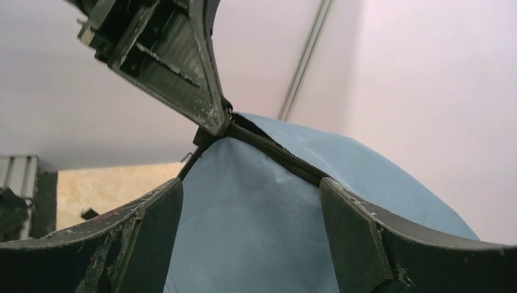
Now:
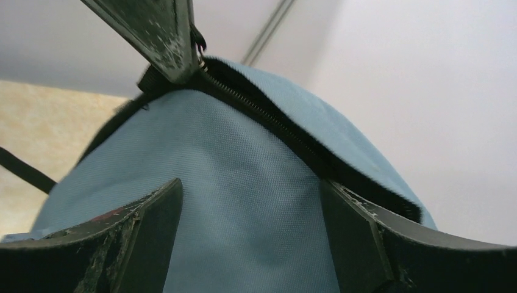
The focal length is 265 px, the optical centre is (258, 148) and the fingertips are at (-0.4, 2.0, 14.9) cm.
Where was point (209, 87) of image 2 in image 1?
[237, 133]
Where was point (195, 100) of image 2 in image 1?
[230, 145]
